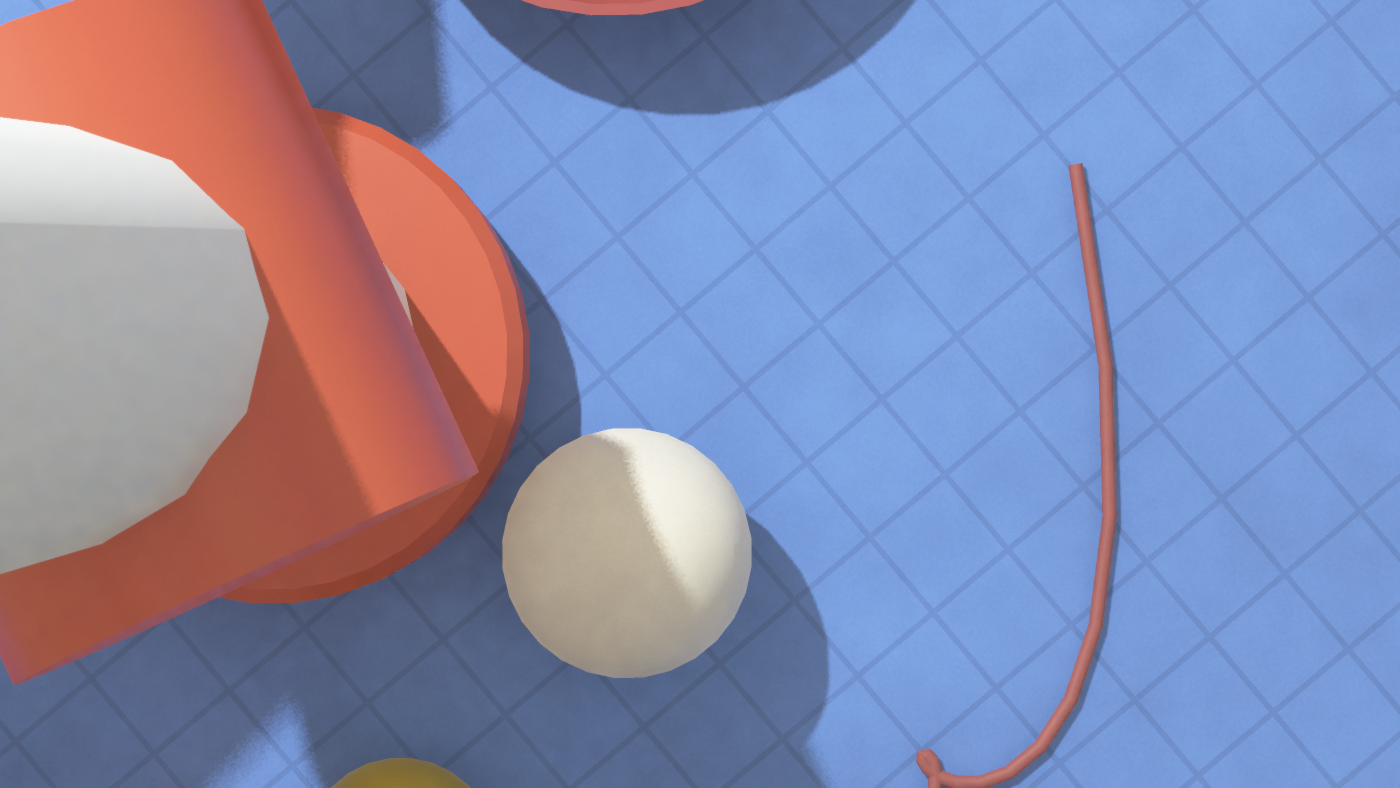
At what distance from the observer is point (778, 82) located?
717mm

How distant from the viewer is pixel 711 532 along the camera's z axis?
65.9cm

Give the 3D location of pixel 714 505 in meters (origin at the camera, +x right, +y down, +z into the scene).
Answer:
(0.004, 0.029, 0.663)

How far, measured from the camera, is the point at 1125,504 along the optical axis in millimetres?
716

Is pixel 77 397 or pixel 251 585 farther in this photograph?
pixel 251 585

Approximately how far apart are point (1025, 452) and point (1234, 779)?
0.108m

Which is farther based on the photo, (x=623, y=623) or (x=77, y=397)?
(x=623, y=623)

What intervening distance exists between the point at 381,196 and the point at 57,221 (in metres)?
0.290

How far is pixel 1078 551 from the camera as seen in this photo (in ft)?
2.348

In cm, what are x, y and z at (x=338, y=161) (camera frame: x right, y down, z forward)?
(-9.6, -6.2, 68.2)

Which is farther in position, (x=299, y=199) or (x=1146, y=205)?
(x=1146, y=205)

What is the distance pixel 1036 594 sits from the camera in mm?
716

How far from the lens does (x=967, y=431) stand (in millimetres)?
716

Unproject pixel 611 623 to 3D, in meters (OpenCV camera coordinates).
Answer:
(-0.023, 0.059, 0.654)

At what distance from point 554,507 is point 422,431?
162 mm

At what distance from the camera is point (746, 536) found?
26.51 inches

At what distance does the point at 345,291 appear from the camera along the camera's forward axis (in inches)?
19.50

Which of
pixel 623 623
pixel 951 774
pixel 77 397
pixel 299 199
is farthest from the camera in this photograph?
pixel 951 774

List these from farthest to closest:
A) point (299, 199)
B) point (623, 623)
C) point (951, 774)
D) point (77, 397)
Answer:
point (951, 774) → point (623, 623) → point (299, 199) → point (77, 397)

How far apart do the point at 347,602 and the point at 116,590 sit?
247mm

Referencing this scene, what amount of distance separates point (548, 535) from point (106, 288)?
10.36 inches

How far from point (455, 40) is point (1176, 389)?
225 millimetres

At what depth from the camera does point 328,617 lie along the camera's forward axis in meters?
0.716
